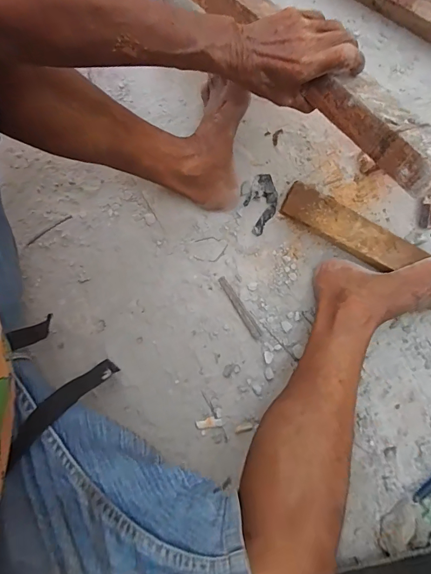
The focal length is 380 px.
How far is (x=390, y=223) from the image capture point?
1.981 feet

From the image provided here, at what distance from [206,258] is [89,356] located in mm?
226

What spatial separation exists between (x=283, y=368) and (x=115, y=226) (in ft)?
1.10

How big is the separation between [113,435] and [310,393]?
221 millimetres

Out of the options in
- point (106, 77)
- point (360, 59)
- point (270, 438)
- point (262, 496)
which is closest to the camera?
point (360, 59)

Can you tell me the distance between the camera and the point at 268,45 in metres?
0.34

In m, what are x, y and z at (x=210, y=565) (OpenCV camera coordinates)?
(-0.003, 0.219, 0.344)

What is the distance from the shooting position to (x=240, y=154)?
59.0cm

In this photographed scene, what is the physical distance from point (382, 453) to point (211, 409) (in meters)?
0.26

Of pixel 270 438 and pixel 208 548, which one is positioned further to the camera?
pixel 270 438

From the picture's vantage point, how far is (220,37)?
0.33m

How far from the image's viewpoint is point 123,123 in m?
0.43

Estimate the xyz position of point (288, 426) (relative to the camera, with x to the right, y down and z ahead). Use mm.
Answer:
(79, 146, 434)

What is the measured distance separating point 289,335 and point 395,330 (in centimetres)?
16.9

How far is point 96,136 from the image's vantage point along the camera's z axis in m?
0.42

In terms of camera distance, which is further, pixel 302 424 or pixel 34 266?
pixel 34 266

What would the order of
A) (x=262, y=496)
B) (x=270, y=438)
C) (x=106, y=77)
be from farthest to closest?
(x=106, y=77)
(x=270, y=438)
(x=262, y=496)

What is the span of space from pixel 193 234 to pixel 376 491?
46.4cm

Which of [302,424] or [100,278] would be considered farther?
[100,278]

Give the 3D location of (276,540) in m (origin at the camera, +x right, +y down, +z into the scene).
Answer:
(0.053, 0.210, 0.358)

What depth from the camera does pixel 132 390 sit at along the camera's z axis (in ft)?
1.94

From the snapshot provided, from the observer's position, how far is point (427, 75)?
613 millimetres

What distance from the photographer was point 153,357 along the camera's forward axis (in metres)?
0.59
